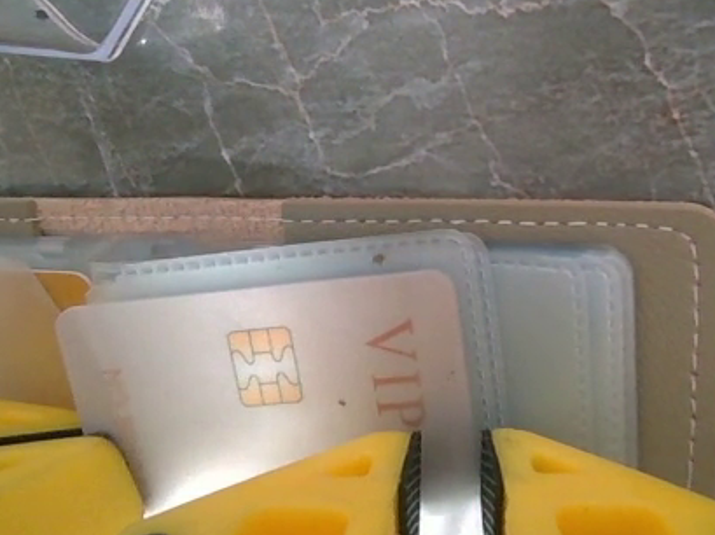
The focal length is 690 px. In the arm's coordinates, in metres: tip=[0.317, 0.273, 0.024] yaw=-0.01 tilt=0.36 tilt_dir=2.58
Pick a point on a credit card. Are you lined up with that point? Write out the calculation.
Credit card: pixel (322, 366)
Going straight down, the gripper lands at: (453, 459)
Error right in the image ≈ -0.016 m
Error up in the image ≈ 0.014 m
Image right, in the arm's axes = (cos(yaw), sin(yaw)) = (cos(-0.01), sin(-0.01)) = (1.000, -0.010)
Image up, in the arm's axes = (-sin(yaw), cos(yaw)) = (0.010, 1.000)
Move = error right × image right + error up × image up = -0.016 × (1.000, -0.010) + 0.014 × (0.010, 1.000) = (-0.016, 0.014) m
New position = tip + move = (0.317, 0.273) + (-0.016, 0.014) = (0.301, 0.287) m
Distance to move = √((-0.016)² + 0.014²) = 0.021 m
Lined up (within 0.02 m)? 0.021 ≥ 0.02, so no
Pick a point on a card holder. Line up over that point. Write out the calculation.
Card holder: pixel (680, 313)
Going straight down, the gripper lands at: (453, 459)
Error right in the image ≈ 0.028 m
Error up in the image ≈ 0.022 m
Image right, in the arm's axes = (cos(yaw), sin(yaw)) = (cos(-0.01), sin(-0.01)) = (1.000, -0.010)
Image up, in the arm's axes = (-sin(yaw), cos(yaw)) = (0.010, 1.000)
Move = error right × image right + error up × image up = 0.028 × (1.000, -0.010) + 0.022 × (0.010, 1.000) = (0.028, 0.022) m
New position = tip + move = (0.317, 0.273) + (0.028, 0.022) = (0.345, 0.295) m
Distance to move = √(0.028² + 0.022²) = 0.036 m
Lined up before moving (within 0.02 m)? 0.036 ≥ 0.02, so no
